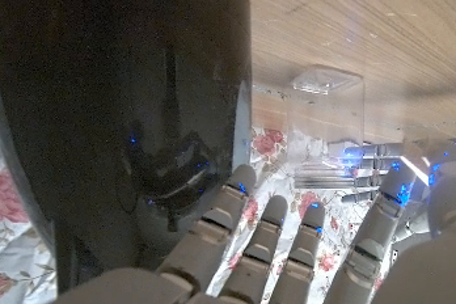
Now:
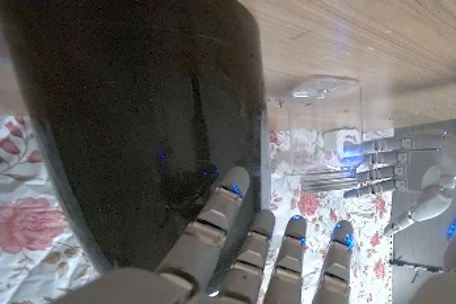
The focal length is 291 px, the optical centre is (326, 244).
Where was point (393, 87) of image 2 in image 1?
[400, 89]
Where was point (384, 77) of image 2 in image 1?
[389, 76]
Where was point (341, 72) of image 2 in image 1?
[343, 64]
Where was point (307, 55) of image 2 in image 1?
[305, 37]
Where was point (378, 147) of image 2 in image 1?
[380, 152]
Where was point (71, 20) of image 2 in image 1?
out of view
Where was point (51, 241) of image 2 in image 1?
hidden
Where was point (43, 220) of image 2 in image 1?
hidden
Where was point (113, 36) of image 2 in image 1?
out of view
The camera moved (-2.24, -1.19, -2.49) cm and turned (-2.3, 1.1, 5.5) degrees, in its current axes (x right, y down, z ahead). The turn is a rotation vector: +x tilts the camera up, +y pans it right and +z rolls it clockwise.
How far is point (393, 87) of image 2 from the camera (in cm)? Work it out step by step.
Same point in image 1: (400, 89)
Lens distortion: small, but non-square pixels can throw off triangulation
Depth ≈ 42.2 cm
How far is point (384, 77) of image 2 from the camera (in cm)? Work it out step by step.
Same point in image 1: (389, 76)
Lens distortion: small, but non-square pixels can throw off triangulation
Depth ≈ 37.2 cm
